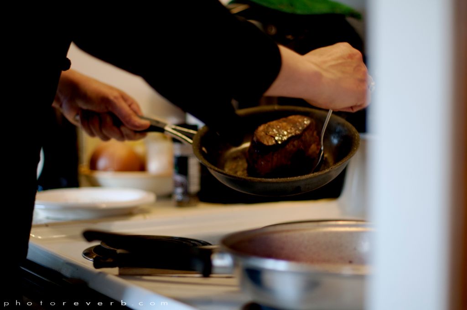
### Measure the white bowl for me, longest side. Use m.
0.22

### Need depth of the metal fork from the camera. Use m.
1.22

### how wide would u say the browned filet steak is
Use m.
0.09

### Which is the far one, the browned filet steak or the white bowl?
white bowl

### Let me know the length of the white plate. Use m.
0.24

